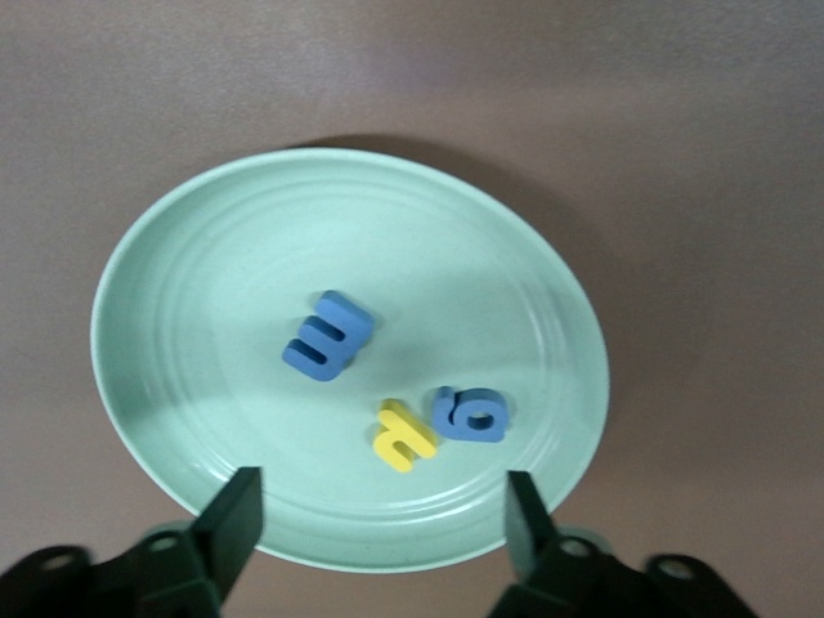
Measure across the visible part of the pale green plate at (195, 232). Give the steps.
True span ≈ 19.4 cm
Edges: (119, 245), (581, 476)
Span in pixels = √((581 - 119)² + (476 - 245)²) = 517 px
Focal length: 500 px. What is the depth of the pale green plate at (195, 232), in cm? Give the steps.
Depth = focal length × true span / span in pixels = 500 × 19.4 / 517 = 18.8 cm
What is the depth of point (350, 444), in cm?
23.2
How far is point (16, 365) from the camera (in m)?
0.23
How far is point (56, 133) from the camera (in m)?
0.18
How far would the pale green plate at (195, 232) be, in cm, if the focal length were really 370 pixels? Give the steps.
Depth = focal length × true span / span in pixels = 370 × 19.4 / 517 = 13.9 cm
